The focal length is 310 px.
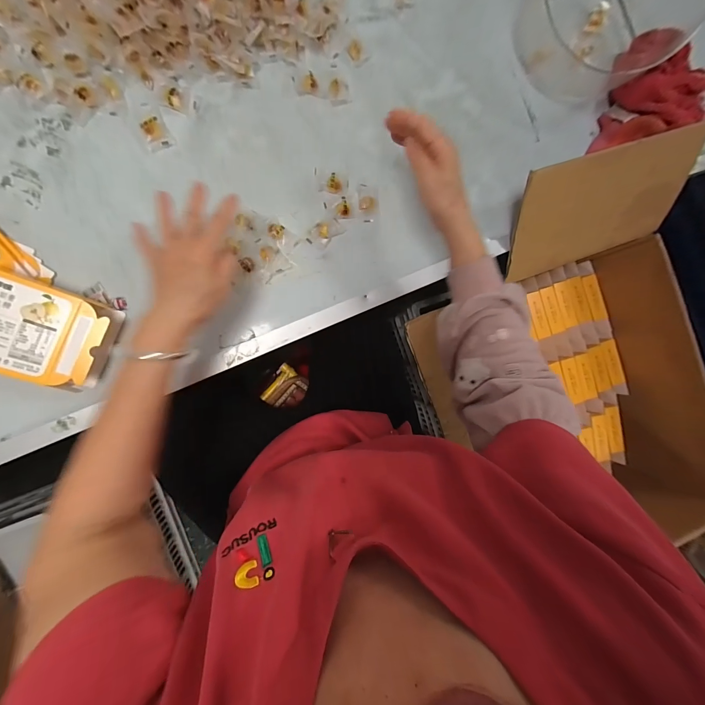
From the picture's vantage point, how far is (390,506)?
253mm

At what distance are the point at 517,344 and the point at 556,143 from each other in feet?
1.258

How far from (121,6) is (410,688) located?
0.669 meters

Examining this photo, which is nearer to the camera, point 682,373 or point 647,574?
point 647,574

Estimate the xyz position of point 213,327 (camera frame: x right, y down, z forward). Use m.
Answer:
(-0.185, -0.033, 0.412)

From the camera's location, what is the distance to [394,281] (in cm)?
44.5

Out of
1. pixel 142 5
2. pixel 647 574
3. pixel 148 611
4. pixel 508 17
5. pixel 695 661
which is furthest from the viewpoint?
pixel 508 17

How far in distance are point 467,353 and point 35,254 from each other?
21.35 inches

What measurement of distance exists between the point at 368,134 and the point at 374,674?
558mm

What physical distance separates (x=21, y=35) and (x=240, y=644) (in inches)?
26.61

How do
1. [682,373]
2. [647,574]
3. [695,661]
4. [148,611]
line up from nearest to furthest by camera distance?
1. [695,661]
2. [647,574]
3. [148,611]
4. [682,373]

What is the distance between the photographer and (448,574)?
0.640ft

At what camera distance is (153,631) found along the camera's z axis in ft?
0.635

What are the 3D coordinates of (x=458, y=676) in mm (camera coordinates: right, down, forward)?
(50, 153, 146)

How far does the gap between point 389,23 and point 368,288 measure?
38.7cm

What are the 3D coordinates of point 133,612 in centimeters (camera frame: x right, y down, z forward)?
(-14.1, 16.7, 19.9)

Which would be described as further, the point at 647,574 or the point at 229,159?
the point at 229,159

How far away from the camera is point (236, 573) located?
224 mm

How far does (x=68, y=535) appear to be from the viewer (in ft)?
0.791

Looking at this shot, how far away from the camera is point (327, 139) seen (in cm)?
43.8

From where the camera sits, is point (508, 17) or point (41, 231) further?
point (508, 17)

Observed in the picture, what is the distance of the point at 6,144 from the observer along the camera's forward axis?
14.84 inches

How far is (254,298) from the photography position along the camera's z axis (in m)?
0.426
